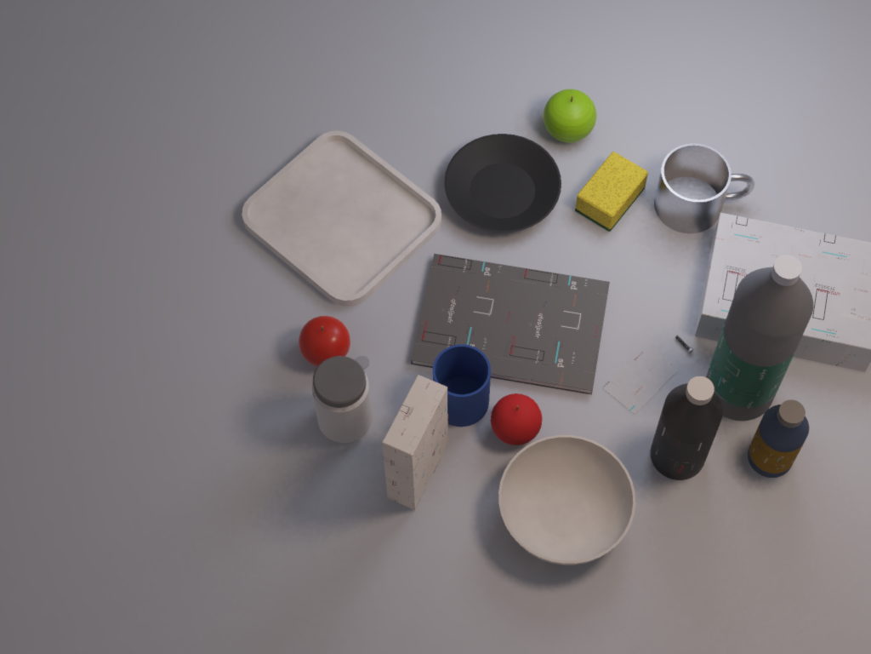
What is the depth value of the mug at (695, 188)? 2.04 m
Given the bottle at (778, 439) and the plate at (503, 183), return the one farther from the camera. the plate
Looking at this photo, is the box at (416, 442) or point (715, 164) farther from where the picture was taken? point (715, 164)
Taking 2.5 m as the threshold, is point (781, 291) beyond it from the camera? no
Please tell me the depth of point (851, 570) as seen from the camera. 1.80 m
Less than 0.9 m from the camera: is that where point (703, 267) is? no
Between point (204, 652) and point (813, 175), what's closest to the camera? point (204, 652)
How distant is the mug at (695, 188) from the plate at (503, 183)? 0.26 m
